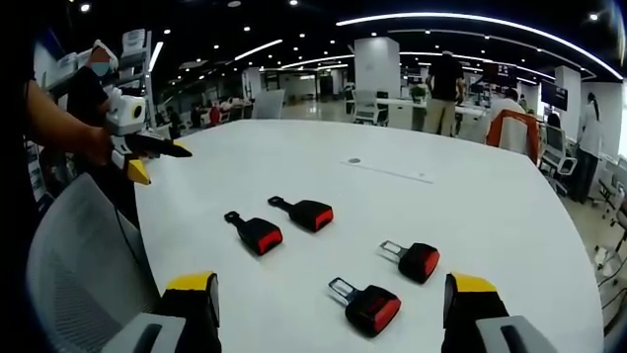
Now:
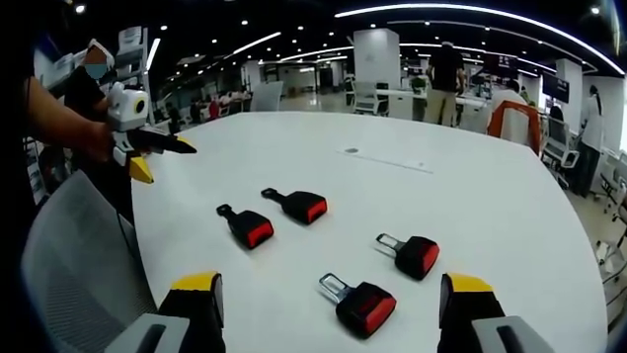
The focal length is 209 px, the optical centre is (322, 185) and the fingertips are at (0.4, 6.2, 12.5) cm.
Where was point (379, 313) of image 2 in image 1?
[386, 314]
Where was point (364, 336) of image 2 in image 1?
[372, 335]
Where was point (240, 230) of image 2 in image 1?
[250, 237]
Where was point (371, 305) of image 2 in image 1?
[379, 305]
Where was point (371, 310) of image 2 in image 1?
[379, 311]
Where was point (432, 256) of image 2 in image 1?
[433, 261]
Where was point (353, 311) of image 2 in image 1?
[361, 312]
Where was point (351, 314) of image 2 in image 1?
[359, 315]
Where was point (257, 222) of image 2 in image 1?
[266, 230]
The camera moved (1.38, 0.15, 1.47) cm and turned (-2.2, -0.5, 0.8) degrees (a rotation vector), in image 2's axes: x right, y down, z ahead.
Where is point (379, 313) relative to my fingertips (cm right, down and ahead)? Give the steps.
Same point in image 1: (386, 314)
Lens distortion: too large to triangulate
Depth ≈ 16.5 cm
Right of the camera ≈ 5.4 cm
Down from the camera ≈ 12.1 cm
From the fingertips = (right, down, depth) − fingertips = (5.4, 12.1, 16.5) − (0.4, 6.2, 12.5) = (5.0, 5.9, 4.0) cm
Would the fingertips close on that exact spot? no
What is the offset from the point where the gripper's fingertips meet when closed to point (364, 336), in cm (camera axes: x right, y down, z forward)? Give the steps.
Same point in image 1: (372, 335)
Lens distortion: too large to triangulate
Depth ≈ 16.4 cm
Right of the camera ≈ 4.2 cm
Down from the camera ≈ 14.9 cm
From the fingertips = (right, down, depth) − fingertips = (4.2, 14.9, 16.4) − (0.4, 6.2, 12.5) = (3.8, 8.7, 3.9) cm
Would the fingertips close on that exact spot? no
